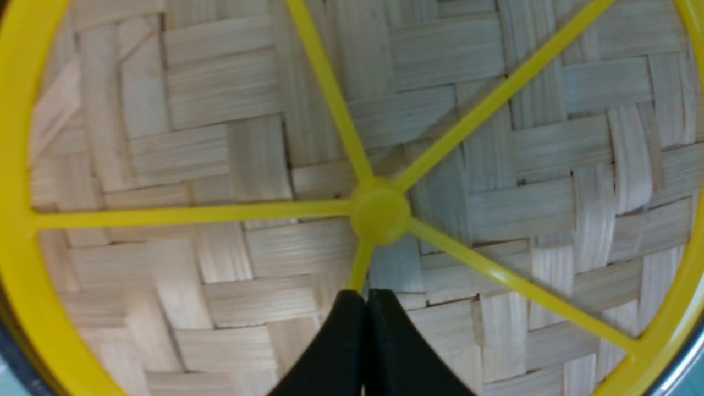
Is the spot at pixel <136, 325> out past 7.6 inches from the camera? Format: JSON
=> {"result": false}
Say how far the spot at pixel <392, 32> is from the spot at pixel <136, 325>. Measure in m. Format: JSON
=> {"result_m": 0.095}
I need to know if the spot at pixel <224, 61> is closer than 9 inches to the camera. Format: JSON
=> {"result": true}
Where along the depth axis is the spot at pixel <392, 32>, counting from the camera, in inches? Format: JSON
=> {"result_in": 4.5}
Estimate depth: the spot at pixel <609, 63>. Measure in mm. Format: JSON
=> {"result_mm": 122}
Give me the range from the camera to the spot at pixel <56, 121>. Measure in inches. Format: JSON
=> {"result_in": 4.6}
